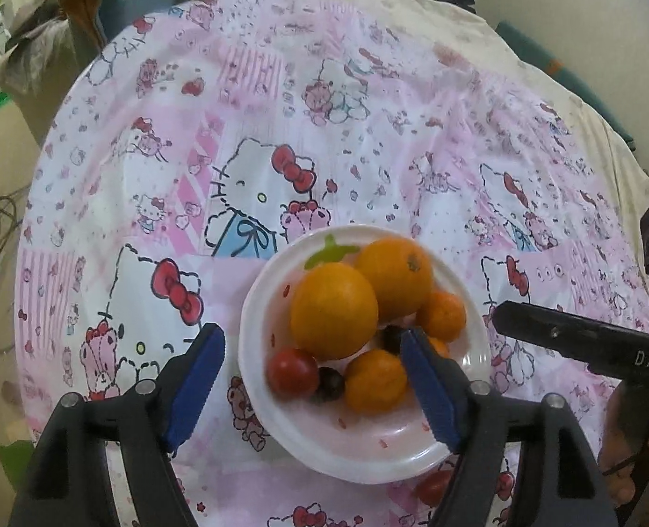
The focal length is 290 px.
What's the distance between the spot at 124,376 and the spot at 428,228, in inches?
about 11.2 in
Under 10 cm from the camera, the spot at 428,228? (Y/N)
N
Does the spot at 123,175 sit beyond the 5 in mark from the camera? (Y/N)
Y
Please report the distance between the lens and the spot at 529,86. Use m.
about 0.645 m
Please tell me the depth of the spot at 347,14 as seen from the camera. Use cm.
about 44.9 cm
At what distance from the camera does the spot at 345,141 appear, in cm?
about 28.8 cm
